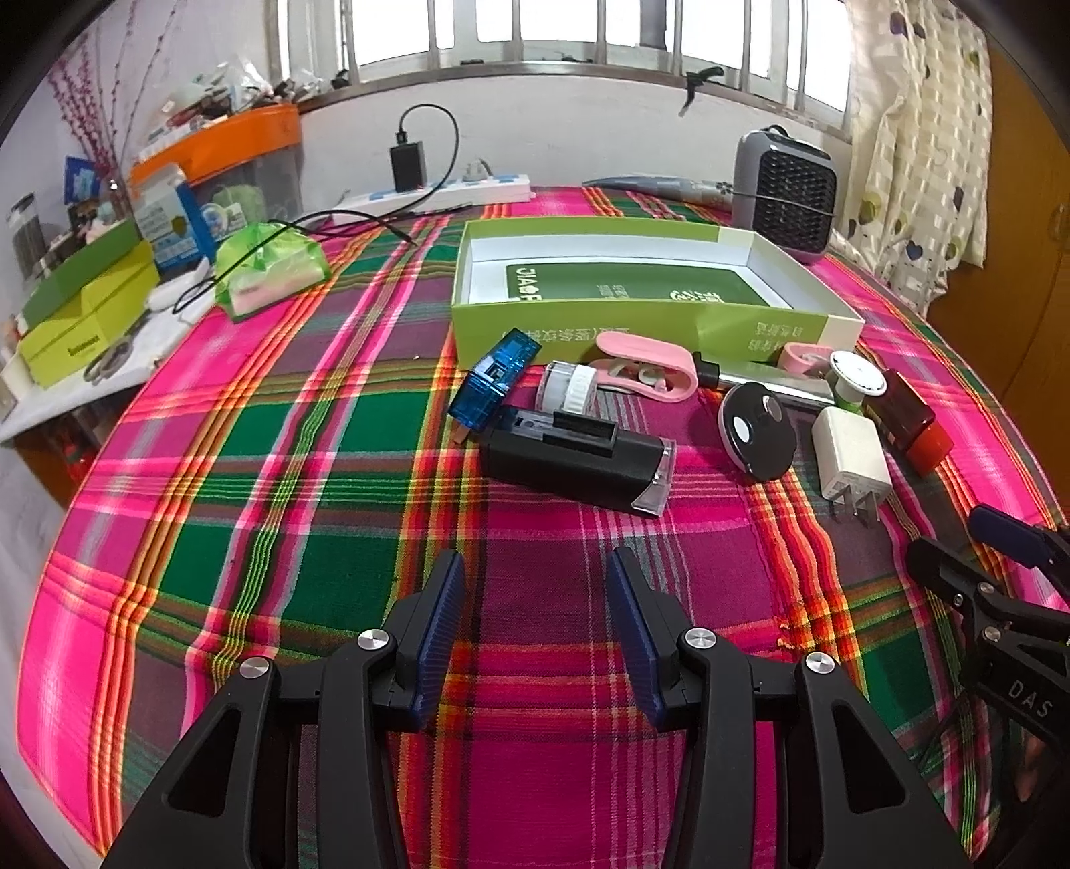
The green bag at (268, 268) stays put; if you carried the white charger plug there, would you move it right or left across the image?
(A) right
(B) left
(B) left
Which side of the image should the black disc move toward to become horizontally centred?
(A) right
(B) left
(B) left
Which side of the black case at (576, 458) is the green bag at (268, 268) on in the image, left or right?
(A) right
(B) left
(B) left
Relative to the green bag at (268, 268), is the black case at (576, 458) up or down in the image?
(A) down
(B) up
(A) down
